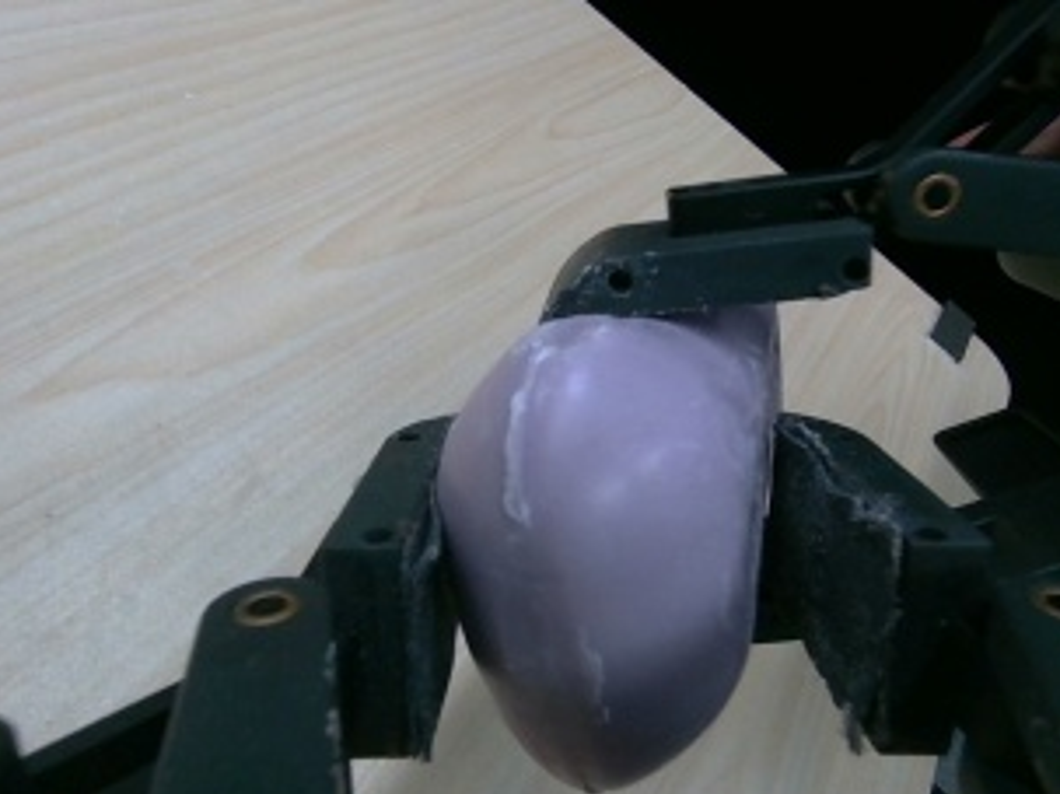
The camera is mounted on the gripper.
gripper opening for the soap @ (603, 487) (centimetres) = 3.2
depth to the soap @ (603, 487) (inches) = 2.8
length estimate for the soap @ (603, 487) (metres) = 0.049
